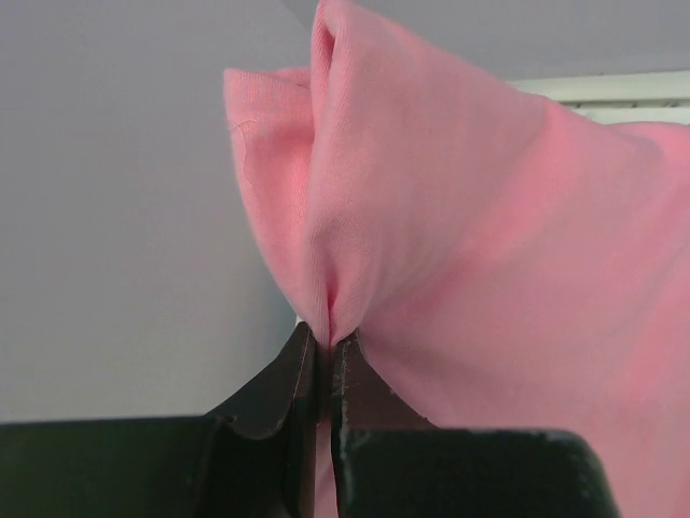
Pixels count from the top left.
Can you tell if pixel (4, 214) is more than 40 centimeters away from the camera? No.
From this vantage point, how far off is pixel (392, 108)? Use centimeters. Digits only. 13.4
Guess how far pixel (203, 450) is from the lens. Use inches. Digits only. 1.3
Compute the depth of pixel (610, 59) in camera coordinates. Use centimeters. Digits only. 29.6
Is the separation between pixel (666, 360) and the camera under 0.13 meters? No.
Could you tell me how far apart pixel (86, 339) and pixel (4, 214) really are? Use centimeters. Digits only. 8.1
